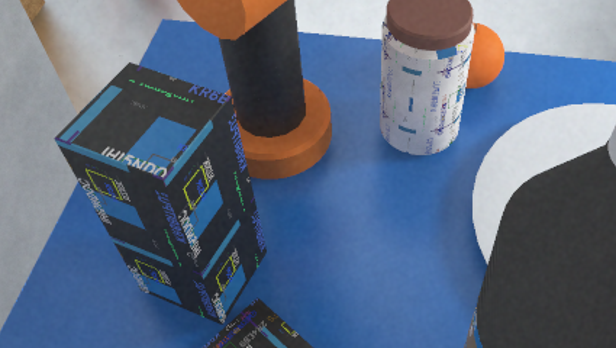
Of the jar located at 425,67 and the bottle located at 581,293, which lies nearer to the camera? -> The bottle is in front.
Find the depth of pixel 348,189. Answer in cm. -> I'd say 57.8 cm.
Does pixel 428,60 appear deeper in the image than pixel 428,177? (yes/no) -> no
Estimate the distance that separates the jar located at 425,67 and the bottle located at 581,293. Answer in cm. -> About 29.4 cm, straight-line.
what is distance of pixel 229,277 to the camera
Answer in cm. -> Maybe 49.3 cm.
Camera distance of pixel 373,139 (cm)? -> 61.1 cm or so.
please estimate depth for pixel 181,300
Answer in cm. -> Around 50.9 cm.
